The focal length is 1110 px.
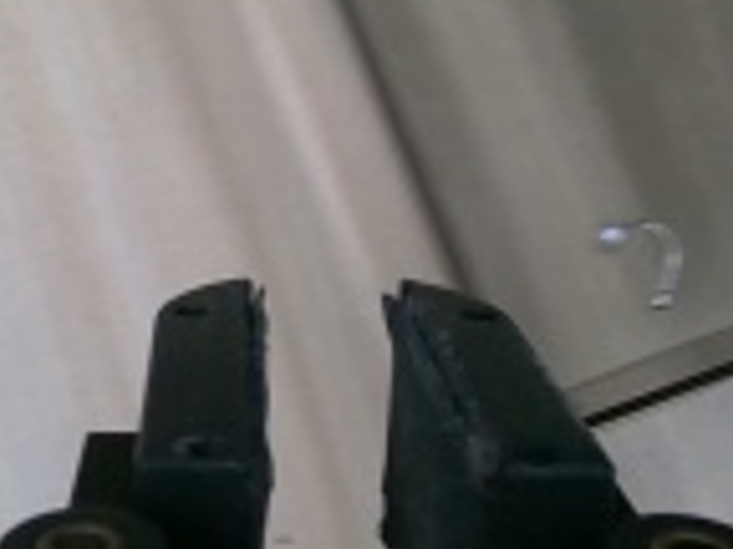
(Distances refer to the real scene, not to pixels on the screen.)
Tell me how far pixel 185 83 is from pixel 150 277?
0.04 meters

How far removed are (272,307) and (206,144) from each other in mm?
31

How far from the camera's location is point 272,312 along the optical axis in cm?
19.5

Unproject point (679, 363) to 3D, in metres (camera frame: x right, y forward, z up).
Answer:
(0.054, 0.204, -0.016)

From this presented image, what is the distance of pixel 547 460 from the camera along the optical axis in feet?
0.24

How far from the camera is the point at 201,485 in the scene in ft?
0.24

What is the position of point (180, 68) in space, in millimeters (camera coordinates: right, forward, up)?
(-33, 195, 37)

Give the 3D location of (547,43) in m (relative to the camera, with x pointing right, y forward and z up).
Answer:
(0.031, 0.203, 0.041)

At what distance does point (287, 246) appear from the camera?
0.643ft

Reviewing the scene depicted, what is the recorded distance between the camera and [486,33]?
0.20 meters

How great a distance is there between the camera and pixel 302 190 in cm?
19.7

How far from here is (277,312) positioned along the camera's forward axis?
0.640 ft

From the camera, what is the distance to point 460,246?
200 mm

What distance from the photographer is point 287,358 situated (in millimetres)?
195

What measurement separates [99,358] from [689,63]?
0.12 meters

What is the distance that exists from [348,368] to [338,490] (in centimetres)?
2.1

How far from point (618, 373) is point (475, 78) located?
58 mm

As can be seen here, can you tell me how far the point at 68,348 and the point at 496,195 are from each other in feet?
0.26
